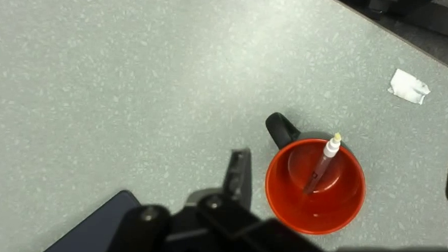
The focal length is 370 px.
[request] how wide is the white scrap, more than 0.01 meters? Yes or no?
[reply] yes
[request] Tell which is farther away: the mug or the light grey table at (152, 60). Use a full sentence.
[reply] Measured from the camera, the farther of the mug and the light grey table is the light grey table.
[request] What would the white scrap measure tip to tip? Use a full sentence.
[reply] In the real world, the longest dimension of the white scrap is about 0.039 meters.
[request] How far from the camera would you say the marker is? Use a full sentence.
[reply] The estimated depth of the marker from the camera is 0.330 meters.
